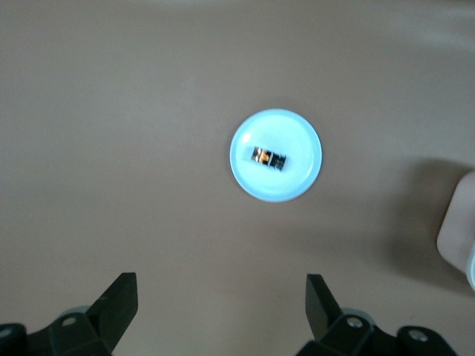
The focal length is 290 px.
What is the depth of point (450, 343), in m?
0.61
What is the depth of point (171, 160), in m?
0.62
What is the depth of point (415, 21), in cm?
55.9
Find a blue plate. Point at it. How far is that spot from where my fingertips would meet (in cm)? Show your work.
Where the fingertips would meet: pixel (221, 289), depth ≈ 16.4 cm
Blue plate: pixel (279, 131), depth ≈ 59.3 cm
Ahead = object depth − fingertip depth = 59.3 − 16.4 = 42.9 cm
Right of the fingertips ≈ 9.2 cm
Down from the fingertips ≈ -16.4 cm
Total distance = √(ahead² + right² + down²) = √(42.9² + 9.2² + (-16.4)²) = 46.8 cm
